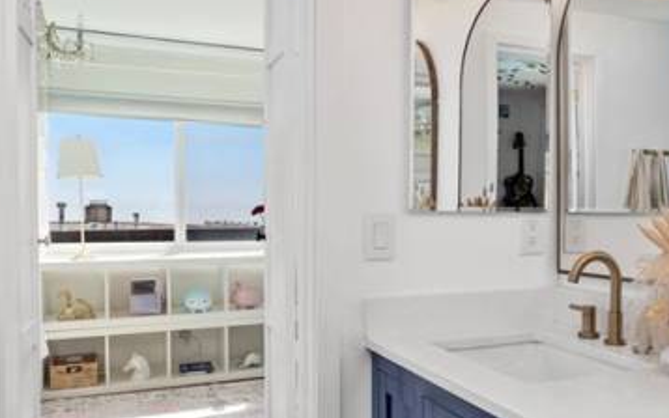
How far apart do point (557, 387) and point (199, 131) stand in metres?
4.72

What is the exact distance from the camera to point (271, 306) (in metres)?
2.26

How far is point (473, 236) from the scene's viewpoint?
203cm

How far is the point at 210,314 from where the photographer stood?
5.33 m

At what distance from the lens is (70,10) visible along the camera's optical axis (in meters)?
4.70

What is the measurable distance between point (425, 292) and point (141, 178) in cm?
407

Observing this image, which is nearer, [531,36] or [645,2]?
[645,2]

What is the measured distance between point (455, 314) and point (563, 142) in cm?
61

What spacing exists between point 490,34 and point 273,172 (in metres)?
0.76

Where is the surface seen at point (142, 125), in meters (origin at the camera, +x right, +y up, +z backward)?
(-1.35, 0.60, -5.67)

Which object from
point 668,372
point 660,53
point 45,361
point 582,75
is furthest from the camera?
point 45,361

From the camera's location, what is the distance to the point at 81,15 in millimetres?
4831

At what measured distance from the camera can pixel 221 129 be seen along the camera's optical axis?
579 centimetres

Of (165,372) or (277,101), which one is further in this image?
(165,372)

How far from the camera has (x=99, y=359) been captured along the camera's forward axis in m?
5.23

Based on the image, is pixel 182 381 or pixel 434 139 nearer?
pixel 434 139

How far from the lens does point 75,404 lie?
194 inches

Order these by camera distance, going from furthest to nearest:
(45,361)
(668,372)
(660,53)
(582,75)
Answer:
1. (45,361)
2. (582,75)
3. (660,53)
4. (668,372)

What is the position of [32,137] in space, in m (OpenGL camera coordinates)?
(-0.72, 0.18, -1.96)

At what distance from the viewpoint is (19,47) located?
186 centimetres

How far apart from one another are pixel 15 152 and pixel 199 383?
383cm

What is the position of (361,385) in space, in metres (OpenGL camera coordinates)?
(0.08, -0.47, -1.94)

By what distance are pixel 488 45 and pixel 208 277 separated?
380 centimetres
